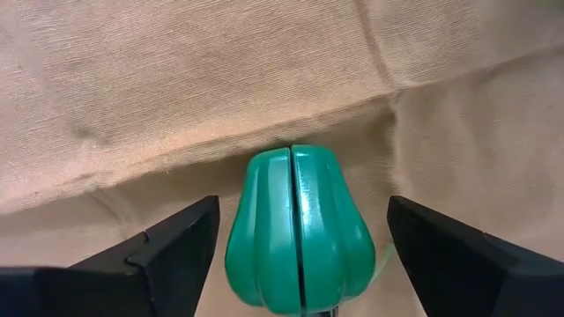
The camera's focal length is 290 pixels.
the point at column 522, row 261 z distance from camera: 6.0 centimetres
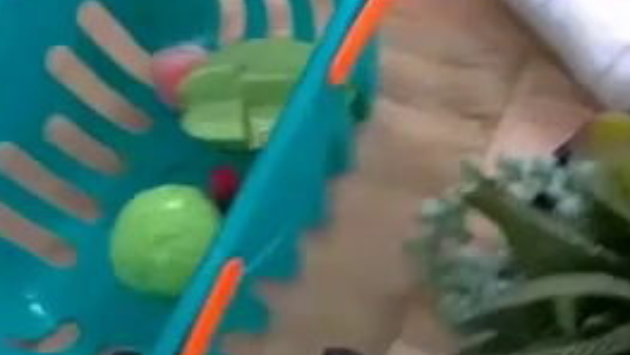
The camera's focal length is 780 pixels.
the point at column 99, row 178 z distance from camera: 38.4 centimetres
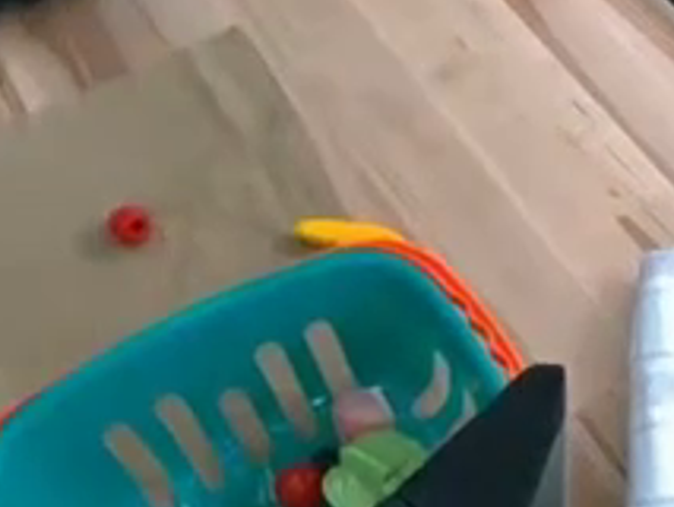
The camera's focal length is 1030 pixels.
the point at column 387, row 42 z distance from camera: 72.5 centimetres
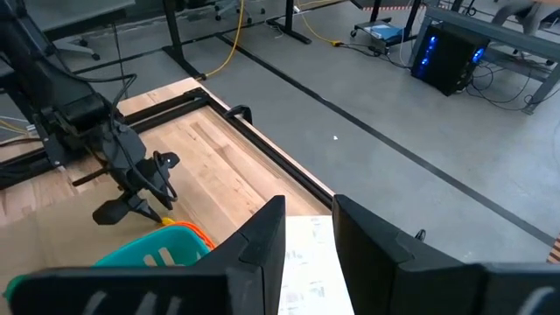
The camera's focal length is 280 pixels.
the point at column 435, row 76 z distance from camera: 291.2 centimetres
